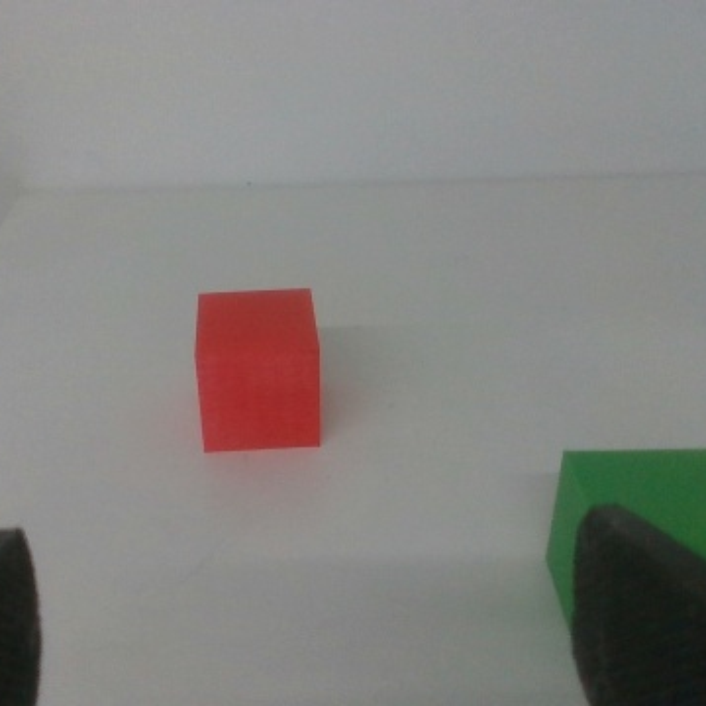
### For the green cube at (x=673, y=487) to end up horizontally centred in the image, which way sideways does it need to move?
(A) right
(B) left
(B) left

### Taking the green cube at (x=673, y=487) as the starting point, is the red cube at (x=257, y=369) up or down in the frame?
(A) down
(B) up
(B) up

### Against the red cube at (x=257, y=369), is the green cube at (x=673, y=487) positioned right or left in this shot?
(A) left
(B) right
(B) right

